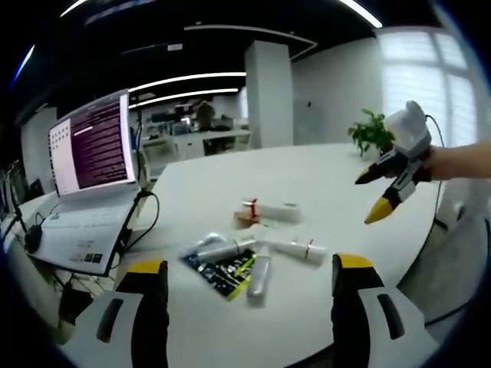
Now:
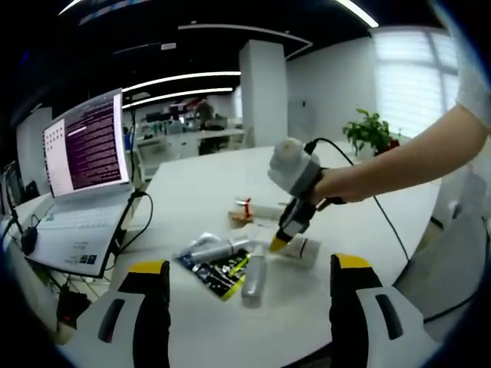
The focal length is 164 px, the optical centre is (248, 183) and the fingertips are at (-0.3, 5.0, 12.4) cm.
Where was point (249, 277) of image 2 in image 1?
[255, 277]
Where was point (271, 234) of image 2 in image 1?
[277, 235]
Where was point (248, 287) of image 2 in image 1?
[254, 287]
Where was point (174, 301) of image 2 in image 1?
[175, 302]
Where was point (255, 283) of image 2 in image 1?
[260, 283]
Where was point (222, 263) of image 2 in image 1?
[228, 263]
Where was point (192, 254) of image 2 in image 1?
[198, 253]
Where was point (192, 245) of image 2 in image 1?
[199, 245]
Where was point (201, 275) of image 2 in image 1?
[206, 275]
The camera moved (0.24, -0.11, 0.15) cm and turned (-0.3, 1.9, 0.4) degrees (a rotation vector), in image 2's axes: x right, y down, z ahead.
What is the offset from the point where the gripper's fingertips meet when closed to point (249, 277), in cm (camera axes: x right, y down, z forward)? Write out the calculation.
In image 1: (255, 277)
Lens distortion: too large to triangulate
Depth by eye ≈ 23.5 cm
Right of the camera ≈ 0.2 cm
Down from the camera ≈ 15.5 cm
From the fingertips = (right, down, depth) − fingertips = (0.2, 15.5, 23.5) − (-0.3, 5.0, 12.4) = (0.5, 10.5, 11.1) cm
Between the fingers? no
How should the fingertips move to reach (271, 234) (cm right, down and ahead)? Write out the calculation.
In image 1: (277, 235)
Lens distortion: small
Corrected for the turn = (277, 235) rotated by (0.3, -1.9, -0.4) degrees = (272, 234)
Disparity in x = 272 − 271 = 1 px, too small to triangulate
Depth by eye ≈ 35.1 cm
Right of the camera ≈ 5.0 cm
Down from the camera ≈ 11.6 cm
From the fingertips = (right, down, depth) − fingertips = (5.0, 11.6, 35.1) − (-0.3, 5.0, 12.4) = (5.3, 6.6, 22.7) cm
Between the fingers? no
